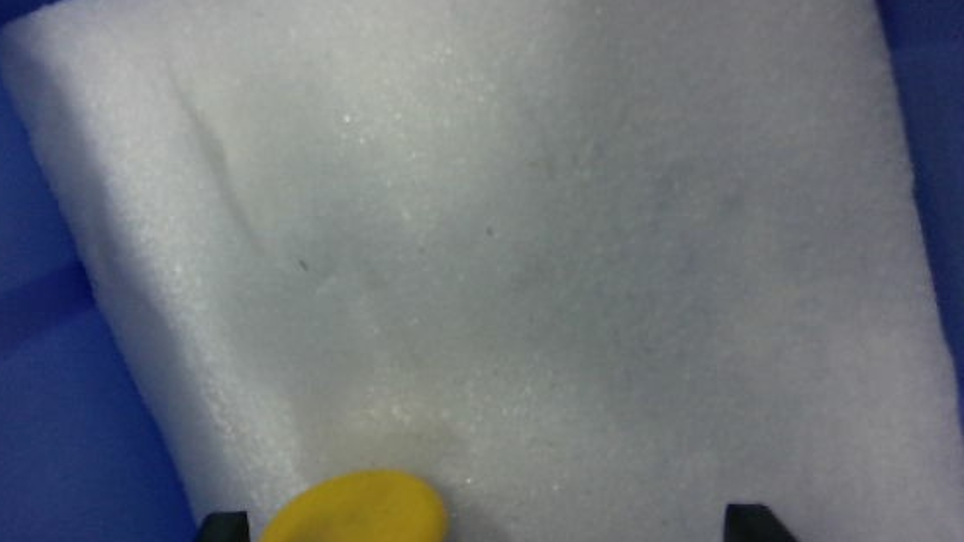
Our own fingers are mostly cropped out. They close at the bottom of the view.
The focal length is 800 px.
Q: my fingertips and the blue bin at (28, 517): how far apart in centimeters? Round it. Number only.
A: 9
